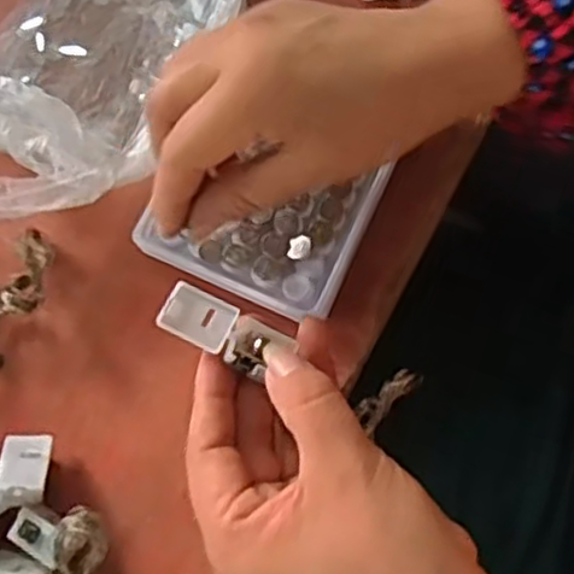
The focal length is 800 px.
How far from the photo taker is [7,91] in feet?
1.156

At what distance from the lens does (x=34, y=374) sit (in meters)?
0.386

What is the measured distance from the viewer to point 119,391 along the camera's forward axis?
379mm

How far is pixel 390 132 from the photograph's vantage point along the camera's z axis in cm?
29.7

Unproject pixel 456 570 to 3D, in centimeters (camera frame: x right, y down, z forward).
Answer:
(5.8, 9.4, 28.2)

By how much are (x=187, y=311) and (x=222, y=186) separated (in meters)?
0.051

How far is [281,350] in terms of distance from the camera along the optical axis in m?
0.322

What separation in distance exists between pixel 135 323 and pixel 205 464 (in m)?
0.100

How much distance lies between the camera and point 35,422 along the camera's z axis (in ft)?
1.245

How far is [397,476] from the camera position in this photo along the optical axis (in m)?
0.290

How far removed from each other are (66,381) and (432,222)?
0.182 m

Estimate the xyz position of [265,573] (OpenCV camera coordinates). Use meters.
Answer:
(-0.006, 0.093, 0.286)

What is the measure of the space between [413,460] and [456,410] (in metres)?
0.036

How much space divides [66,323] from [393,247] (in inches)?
6.13

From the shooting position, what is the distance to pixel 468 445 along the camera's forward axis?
1.503ft

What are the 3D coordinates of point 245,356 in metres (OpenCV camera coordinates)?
(-0.015, 0.025, 0.319)

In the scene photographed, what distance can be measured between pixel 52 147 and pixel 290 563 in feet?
0.646

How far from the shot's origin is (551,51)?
0.284 m
